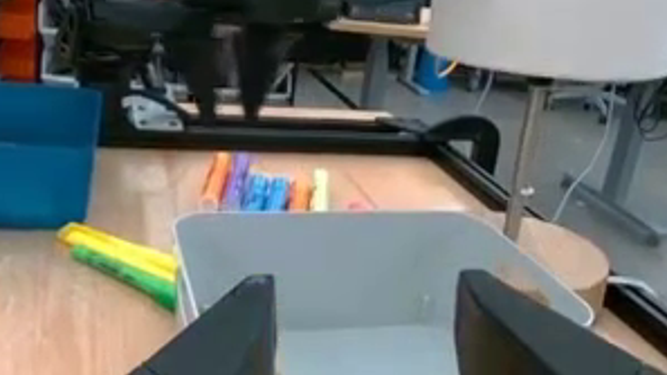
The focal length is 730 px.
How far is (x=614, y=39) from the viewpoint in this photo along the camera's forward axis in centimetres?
43.4

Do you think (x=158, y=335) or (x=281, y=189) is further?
(x=281, y=189)

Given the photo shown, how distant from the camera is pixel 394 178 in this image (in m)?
0.744

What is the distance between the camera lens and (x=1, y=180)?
1.648ft

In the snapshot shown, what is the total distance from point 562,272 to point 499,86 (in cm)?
415.6

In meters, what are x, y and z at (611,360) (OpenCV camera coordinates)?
(0.029, 0.018, 0.077)

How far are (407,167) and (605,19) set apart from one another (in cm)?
37.6

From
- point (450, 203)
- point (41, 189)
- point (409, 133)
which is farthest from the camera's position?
point (409, 133)

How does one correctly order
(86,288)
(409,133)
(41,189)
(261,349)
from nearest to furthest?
(261,349) < (86,288) < (41,189) < (409,133)

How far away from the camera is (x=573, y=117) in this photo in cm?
441.8

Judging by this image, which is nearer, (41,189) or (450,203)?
(41,189)

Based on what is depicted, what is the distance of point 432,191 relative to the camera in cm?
72.5

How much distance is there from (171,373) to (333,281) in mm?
374

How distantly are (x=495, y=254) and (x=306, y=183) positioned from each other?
25.7 centimetres

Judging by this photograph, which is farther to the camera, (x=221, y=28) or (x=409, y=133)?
(x=409, y=133)

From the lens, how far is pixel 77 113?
2.101 ft

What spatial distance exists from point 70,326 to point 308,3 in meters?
0.257

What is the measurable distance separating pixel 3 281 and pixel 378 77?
2.297 m

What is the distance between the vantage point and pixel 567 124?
423.3 centimetres

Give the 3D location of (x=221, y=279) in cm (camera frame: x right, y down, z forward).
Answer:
(-6.5, 5.3, 41.5)

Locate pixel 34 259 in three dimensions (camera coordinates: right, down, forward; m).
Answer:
(-0.207, 0.050, 0.490)

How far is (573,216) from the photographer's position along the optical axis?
3.060 meters

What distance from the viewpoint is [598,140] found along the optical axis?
3994 millimetres
